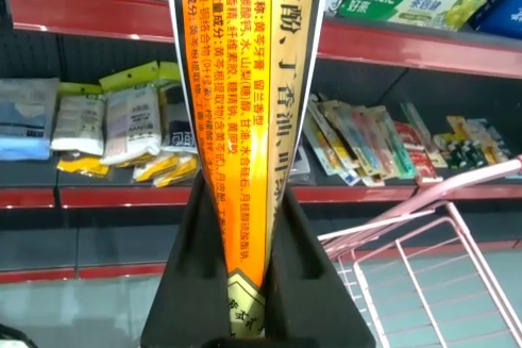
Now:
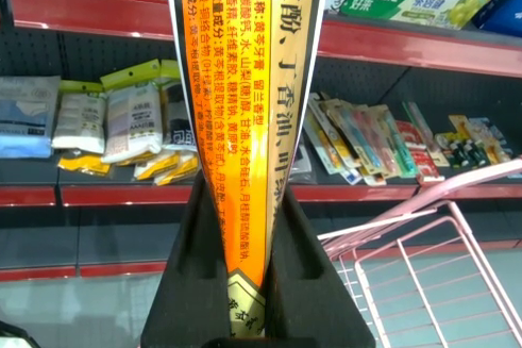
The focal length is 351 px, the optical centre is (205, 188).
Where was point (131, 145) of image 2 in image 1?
[130, 147]
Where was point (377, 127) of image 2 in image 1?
[376, 128]
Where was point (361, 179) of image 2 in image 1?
[360, 180]
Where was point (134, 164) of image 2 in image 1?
[133, 166]
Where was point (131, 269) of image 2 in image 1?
[130, 271]
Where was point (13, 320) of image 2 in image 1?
[12, 323]
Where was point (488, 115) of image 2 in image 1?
[486, 116]
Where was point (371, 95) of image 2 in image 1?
[369, 96]
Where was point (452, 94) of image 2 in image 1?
[449, 95]
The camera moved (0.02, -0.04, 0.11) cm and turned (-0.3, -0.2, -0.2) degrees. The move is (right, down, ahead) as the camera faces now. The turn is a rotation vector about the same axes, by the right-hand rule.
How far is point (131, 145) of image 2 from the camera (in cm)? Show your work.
In image 1: (130, 147)
Lens distortion: small
Corrected for the turn = (130, 147) rotated by (0.3, 0.2, 0.2) degrees = (131, 145)
Parallax in x = 131 - 131 = 0 px, too small to triangulate
Depth ~ 69.1 cm
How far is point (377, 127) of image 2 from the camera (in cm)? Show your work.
In image 1: (376, 128)
Lens distortion: small
Corrected for the turn = (376, 128) rotated by (0.3, 0.2, 0.2) degrees = (378, 127)
Parallax in x = 378 - 377 = 1 px, too small to triangulate
Depth ~ 91.6 cm
